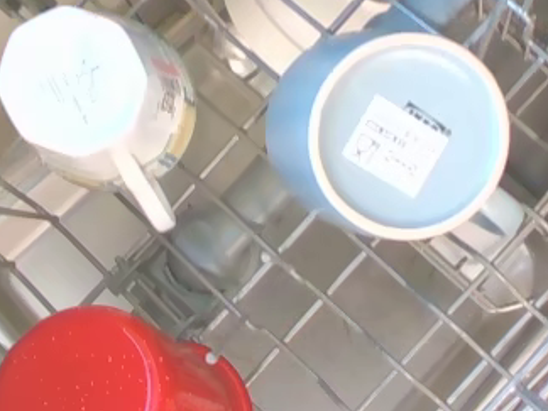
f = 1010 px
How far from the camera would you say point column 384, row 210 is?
approximately 0.401 meters
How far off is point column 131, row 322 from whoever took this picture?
approximately 0.395 meters
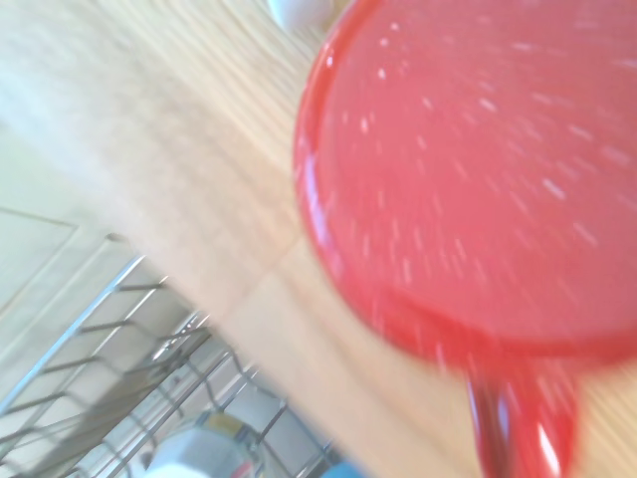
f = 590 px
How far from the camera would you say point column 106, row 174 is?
approximately 0.182 meters
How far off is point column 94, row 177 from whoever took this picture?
approximately 0.183 meters
